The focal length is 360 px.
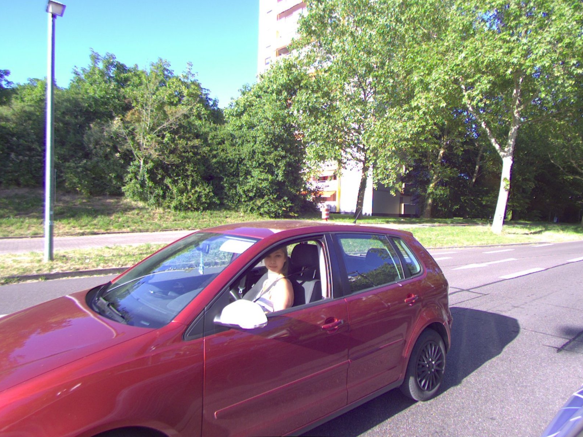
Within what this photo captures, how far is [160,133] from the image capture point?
2022cm

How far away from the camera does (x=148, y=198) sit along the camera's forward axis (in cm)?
1913

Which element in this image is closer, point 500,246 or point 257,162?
point 500,246

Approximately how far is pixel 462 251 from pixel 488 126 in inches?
453

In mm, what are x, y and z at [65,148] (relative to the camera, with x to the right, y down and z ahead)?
(-11764, -3509, 18832)

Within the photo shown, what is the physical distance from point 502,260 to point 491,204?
106 feet

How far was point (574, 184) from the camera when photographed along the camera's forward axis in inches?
1853

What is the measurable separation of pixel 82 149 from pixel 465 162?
36.8 metres

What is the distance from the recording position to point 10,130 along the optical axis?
1860 centimetres

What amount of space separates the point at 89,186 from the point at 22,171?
117 inches

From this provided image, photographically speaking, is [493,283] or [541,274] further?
[541,274]

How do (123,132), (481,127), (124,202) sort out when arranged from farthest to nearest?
(481,127) → (123,132) → (124,202)

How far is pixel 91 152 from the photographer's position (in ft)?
65.3

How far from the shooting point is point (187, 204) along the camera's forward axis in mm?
20007

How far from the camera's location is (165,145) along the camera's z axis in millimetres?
20678

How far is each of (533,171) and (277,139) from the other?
34.2 m

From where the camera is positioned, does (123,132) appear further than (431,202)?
No

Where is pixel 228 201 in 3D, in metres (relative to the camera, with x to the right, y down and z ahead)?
(-3.80, -0.98, 21.77)

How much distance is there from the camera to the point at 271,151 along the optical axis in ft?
74.7

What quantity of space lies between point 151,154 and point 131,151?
192 centimetres

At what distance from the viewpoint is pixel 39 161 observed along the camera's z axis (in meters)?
18.4

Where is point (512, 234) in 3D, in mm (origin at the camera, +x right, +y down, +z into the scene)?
(13216, 900, 21548)

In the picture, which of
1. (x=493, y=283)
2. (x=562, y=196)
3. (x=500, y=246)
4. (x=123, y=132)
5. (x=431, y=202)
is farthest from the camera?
(x=562, y=196)
